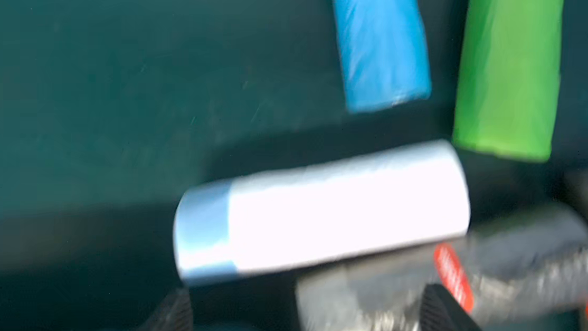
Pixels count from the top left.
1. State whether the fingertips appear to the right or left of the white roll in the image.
right
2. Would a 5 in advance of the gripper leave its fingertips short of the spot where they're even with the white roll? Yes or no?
no
